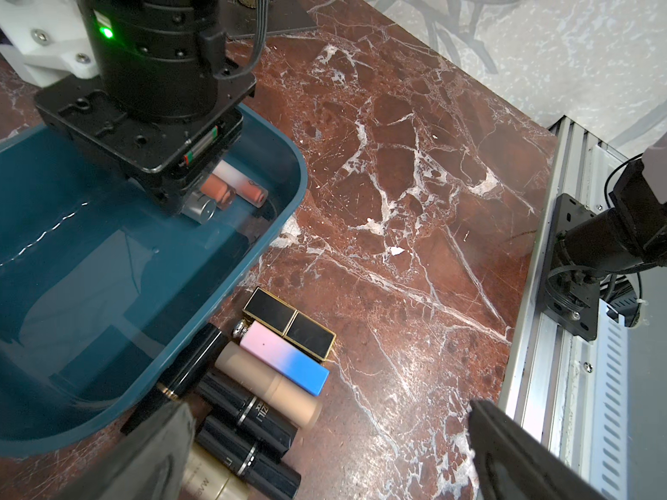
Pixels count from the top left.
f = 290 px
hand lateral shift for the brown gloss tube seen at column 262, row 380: 4.7 cm to the left
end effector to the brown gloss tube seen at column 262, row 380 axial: 8.6 cm
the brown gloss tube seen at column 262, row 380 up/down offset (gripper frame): 8.5 cm down
